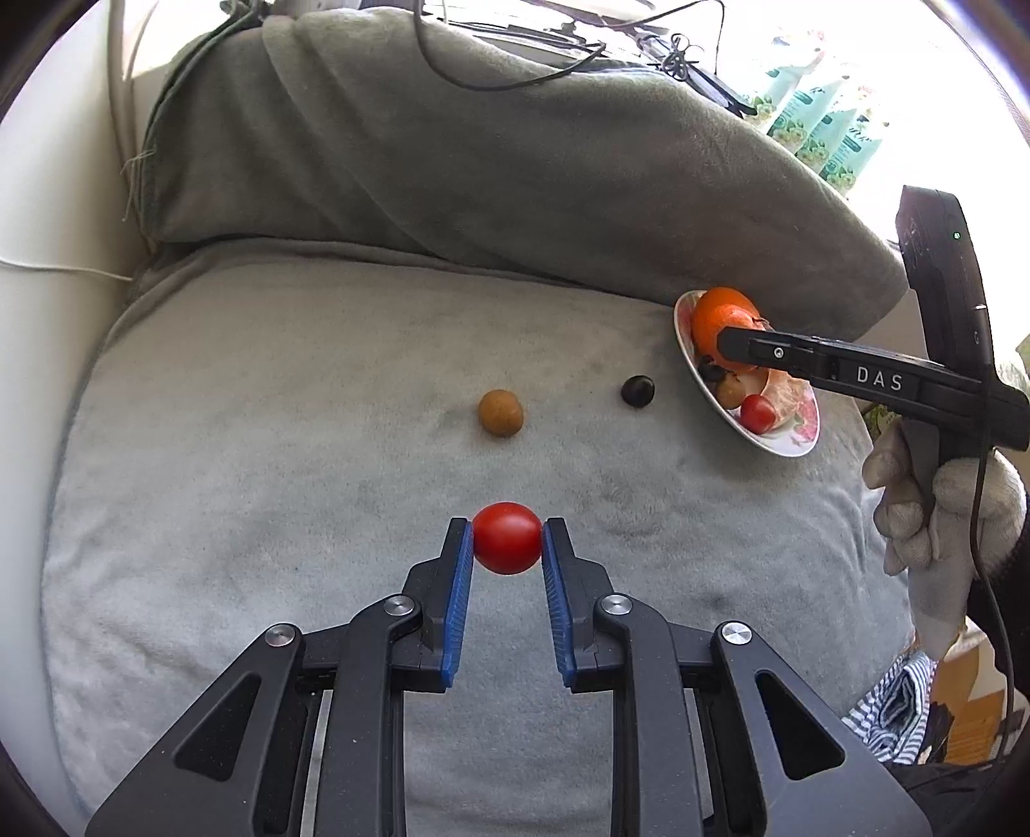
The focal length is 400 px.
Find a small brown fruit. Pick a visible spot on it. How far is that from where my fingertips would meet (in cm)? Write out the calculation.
Where the fingertips would meet: at (507, 529), depth ≈ 13.1 cm
Small brown fruit: at (499, 413), depth ≈ 22.2 cm
Forward = object depth - fingertip depth = 22.2 - 13.1 = 9.1 cm
Right of the fingertips ≈ -0.5 cm
Down from the fingertips ≈ -4.2 cm
Total distance = √(forward² + right² + down²) = √(9.1² + (-0.5)² + (-4.2)²) = 10.0 cm
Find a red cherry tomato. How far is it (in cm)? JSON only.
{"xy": [508, 538], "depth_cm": 11.5}
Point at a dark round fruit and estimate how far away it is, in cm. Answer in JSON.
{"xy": [638, 391], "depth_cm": 26.6}
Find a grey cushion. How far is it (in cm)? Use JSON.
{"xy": [290, 399], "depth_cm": 21.2}
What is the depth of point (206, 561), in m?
0.153
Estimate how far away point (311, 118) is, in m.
0.172
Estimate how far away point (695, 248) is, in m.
0.294
